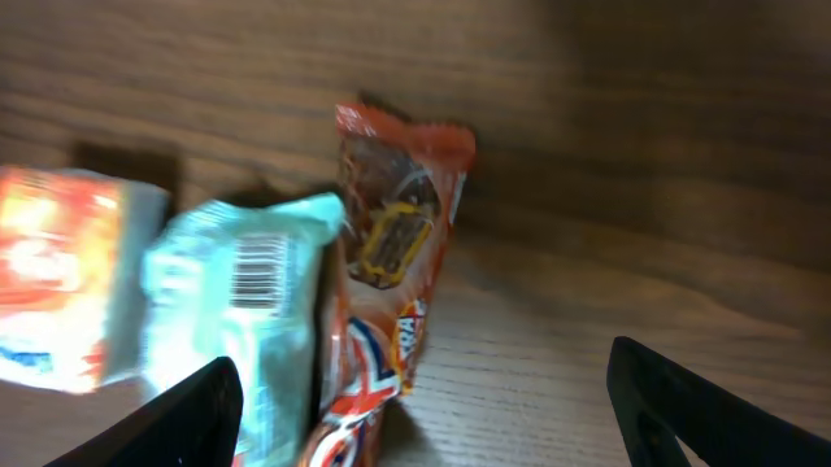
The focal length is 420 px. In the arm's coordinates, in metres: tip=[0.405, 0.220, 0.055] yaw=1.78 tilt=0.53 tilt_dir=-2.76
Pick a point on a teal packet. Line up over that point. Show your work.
Teal packet: at (231, 260)
Spot straight below the gripper: (429, 340)
Gap right in the picture ~ -0.057 m
Gap up in the picture ~ 0.029 m
Picture right, in the arm's axes = (cos(yaw), sin(yaw)) = (cos(1.78), sin(1.78)) = (-0.208, 0.978)
Picture up, in the arm's axes = (-sin(yaw), cos(yaw)) = (-0.978, -0.208)
Move = gap right * picture right + gap up * picture up = -0.057 * (-0.208, 0.978) + 0.029 * (-0.978, -0.208) = (-0.017, -0.062) m
New position = tip + move = (0.405, 0.220) + (-0.017, -0.062) = (0.388, 0.158) m
Distance to move = sqrt((-0.017)**2 + (-0.062)**2) = 0.064 m
Lined up before the move (within 0.02 m)? 0.064 >= 0.02, so no
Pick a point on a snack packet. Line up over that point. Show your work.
Snack packet: at (79, 215)
Spot straight below the gripper: (429, 340)
Gap right in the picture ~ -0.114 m
Gap up in the picture ~ 0.044 m
Picture right, in the arm's axes = (cos(yaw), sin(yaw)) = (cos(1.78), sin(1.78)) = (-0.208, 0.978)
Picture up, in the arm's axes = (-sin(yaw), cos(yaw)) = (-0.978, -0.208)
Move = gap right * picture right + gap up * picture up = -0.114 * (-0.208, 0.978) + 0.044 * (-0.978, -0.208) = (-0.019, -0.121) m
New position = tip + move = (0.405, 0.220) + (-0.019, -0.121) = (0.386, 0.099) m
Distance to move = sqrt((-0.019)**2 + (-0.121)**2) = 0.122 m
Lined up before the move (within 0.02 m)? 0.122 >= 0.02, so no
